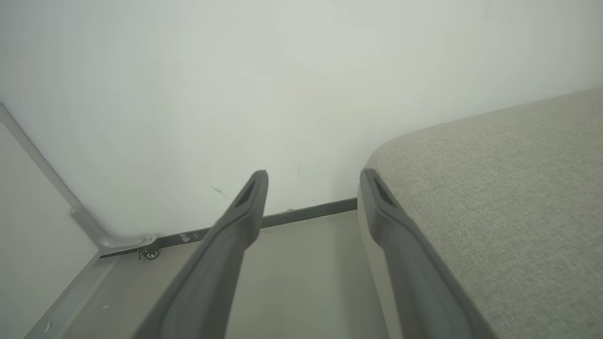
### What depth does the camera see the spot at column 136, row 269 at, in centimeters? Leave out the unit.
79.2

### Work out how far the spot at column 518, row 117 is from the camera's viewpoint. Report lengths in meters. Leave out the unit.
0.307

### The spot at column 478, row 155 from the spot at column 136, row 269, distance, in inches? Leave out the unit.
39.4

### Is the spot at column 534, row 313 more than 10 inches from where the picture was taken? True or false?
false

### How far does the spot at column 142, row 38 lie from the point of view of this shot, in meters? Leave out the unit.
0.520

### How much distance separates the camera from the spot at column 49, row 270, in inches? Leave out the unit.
24.7

